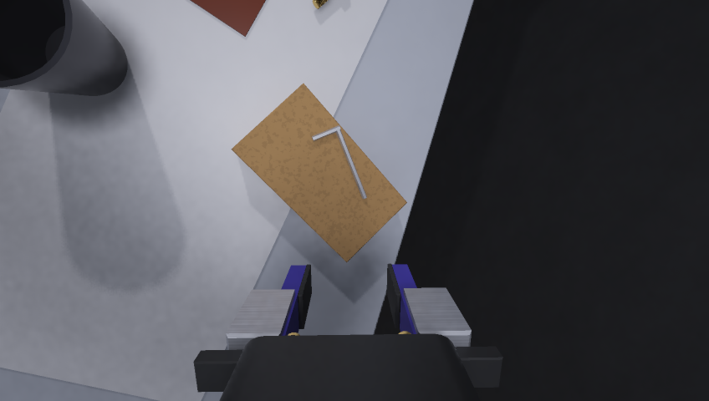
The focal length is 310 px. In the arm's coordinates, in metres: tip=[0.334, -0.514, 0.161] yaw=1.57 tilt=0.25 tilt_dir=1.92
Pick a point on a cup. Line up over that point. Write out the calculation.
Cup: at (76, 57)
Spot straight below the gripper: (318, 228)
Gap right in the picture ≈ -0.139 m
Gap up in the picture ≈ 0.116 m
Picture right, in the arm's axes = (cos(yaw), sin(yaw)) = (cos(1.57), sin(1.57)) = (0.001, 1.000)
Picture up, in the arm's axes = (-sin(yaw), cos(yaw)) = (-1.000, 0.001)
Move = gap right * picture right + gap up * picture up = -0.139 * (0.001, 1.000) + 0.116 * (-1.000, 0.001) = (-0.116, -0.139) m
Goal = tip + move = (0.334, -0.514) + (-0.116, -0.139) = (0.218, -0.653) m
Distance to move = sqrt((-0.116)^2 + (-0.139)^2) = 0.181 m
Lined up before moving (within 0.02 m)? 0.181 >= 0.02, so no
